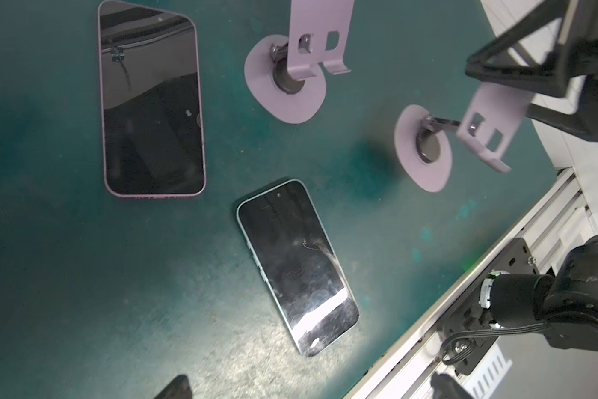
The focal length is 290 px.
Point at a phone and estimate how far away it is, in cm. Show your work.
Position in the image: (279, 222)
Edges: (265, 191), (333, 341)
Size in pixels = √((333 − 265)² + (341 − 191)²) = 165 px
True size ≈ 14.7 cm
Distance = focal length × true size ÷ size in pixels = 290 × 14.7 ÷ 165 = 25.8 cm
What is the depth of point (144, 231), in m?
0.227
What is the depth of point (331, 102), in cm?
31.2
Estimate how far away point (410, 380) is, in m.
0.314
